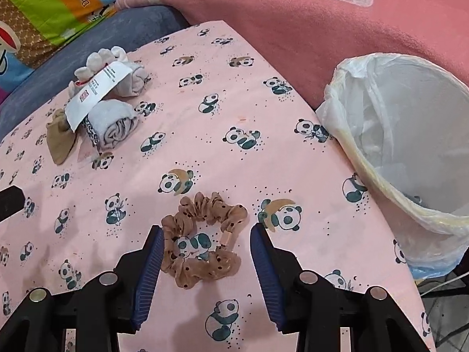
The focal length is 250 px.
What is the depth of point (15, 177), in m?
0.345
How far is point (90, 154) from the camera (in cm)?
28.9
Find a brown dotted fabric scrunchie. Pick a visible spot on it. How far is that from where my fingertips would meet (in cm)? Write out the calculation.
Where the fingertips would meet: at (208, 241), depth ≈ 12.9 cm
Brown dotted fabric scrunchie: at (223, 263), depth ≈ 16.3 cm
Forward = object depth - fingertip depth = 16.3 - 12.9 = 3.4 cm
Right of the fingertips ≈ 1.1 cm
Down from the fingertips ≈ 2.6 cm
Total distance = √(forward² + right² + down²) = √(3.4² + 1.1² + 2.6²) = 4.4 cm
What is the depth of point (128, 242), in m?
0.208
